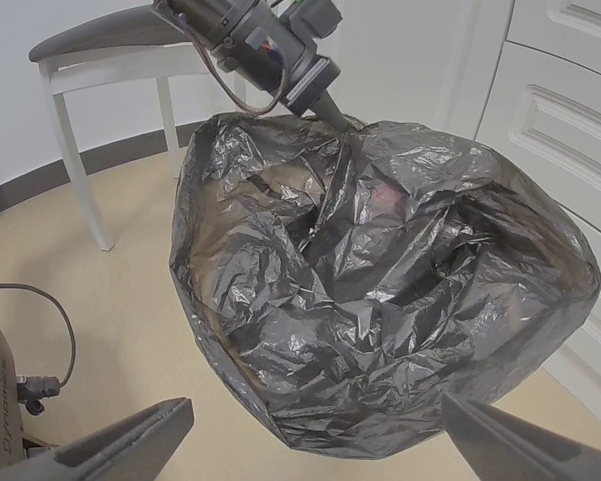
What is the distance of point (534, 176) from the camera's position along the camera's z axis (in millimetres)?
302

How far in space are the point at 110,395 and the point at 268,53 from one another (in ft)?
1.52

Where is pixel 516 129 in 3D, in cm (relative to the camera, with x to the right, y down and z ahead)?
(30.1, -16.4, 30.3)

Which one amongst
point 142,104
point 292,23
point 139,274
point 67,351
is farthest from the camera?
point 142,104

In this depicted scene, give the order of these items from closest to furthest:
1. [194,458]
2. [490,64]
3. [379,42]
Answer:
[194,458], [490,64], [379,42]

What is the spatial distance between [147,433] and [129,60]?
1.427 feet

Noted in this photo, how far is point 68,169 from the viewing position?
0.43 meters

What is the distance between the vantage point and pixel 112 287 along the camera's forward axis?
47.4cm

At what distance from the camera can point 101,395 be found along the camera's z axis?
30.9 cm

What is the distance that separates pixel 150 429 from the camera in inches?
2.46

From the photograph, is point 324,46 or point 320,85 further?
point 324,46

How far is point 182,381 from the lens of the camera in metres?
0.34

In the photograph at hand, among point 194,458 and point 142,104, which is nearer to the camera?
point 194,458

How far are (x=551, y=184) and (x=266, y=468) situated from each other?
52.6 cm

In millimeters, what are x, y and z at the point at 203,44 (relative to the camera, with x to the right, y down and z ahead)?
(-75, -151, 179)

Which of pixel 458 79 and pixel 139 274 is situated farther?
pixel 139 274

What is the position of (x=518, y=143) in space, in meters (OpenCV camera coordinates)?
(0.306, -0.144, 0.308)

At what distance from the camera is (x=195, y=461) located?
25.7cm

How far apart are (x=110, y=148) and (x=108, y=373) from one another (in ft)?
2.85

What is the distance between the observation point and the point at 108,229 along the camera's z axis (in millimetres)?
621

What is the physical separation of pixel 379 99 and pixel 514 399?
0.59 meters

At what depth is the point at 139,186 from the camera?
0.79 metres

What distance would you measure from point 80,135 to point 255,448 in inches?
43.38
